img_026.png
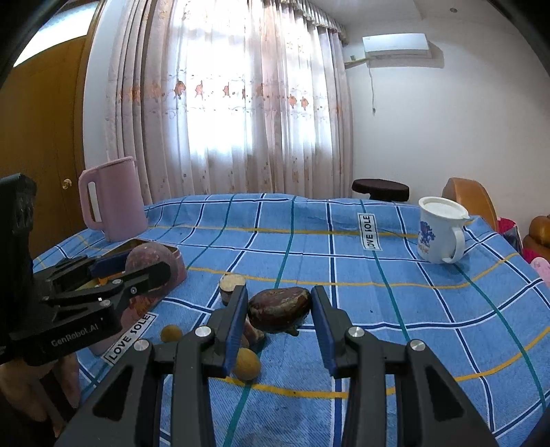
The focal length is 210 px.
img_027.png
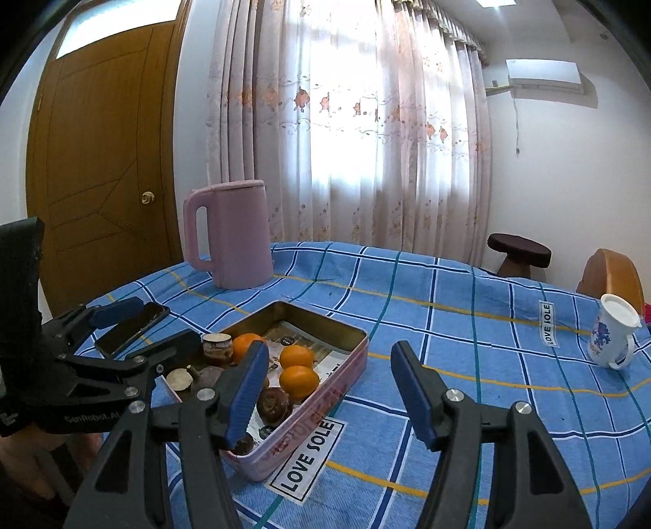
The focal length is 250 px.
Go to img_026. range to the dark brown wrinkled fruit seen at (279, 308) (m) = 0.102
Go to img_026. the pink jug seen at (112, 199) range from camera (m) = 0.414
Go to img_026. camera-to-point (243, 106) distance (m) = 1.270
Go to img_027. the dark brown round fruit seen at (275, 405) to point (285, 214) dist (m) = 1.040
